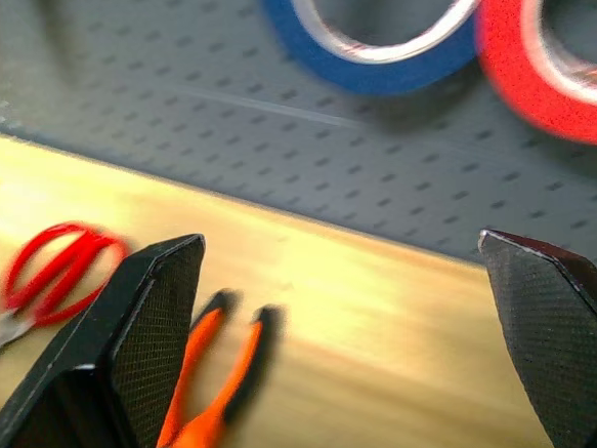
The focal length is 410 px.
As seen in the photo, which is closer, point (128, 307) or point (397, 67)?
point (128, 307)

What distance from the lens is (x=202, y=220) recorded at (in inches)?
13.44

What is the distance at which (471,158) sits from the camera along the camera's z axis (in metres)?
0.255

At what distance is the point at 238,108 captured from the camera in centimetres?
29.8

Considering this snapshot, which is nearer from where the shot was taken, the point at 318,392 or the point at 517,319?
the point at 517,319

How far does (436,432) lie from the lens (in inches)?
8.93

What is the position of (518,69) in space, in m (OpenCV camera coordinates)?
(0.098, -0.069, 0.177)

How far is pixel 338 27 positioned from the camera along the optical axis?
0.693ft

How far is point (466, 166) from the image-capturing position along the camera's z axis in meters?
0.261

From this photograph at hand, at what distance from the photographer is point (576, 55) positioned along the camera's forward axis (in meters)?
0.179

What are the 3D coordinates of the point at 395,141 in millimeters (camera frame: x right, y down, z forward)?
(65, -54, 268)

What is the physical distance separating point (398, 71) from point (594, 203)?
6.04 inches

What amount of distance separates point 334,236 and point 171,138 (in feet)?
0.540

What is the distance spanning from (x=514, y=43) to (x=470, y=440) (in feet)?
0.669

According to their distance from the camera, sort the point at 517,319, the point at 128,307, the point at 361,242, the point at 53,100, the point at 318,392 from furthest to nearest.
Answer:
the point at 53,100
the point at 361,242
the point at 318,392
the point at 517,319
the point at 128,307

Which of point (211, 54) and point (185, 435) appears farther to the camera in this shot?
point (211, 54)

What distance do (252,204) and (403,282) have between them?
5.74 inches

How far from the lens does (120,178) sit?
385 mm

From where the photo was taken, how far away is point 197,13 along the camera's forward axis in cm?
25.2

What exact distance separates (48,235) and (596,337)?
378 mm

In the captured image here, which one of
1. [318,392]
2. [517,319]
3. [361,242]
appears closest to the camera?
[517,319]

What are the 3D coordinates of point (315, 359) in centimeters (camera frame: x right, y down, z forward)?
(1.1, 8.7, 25.9)

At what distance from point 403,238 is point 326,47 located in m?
0.180
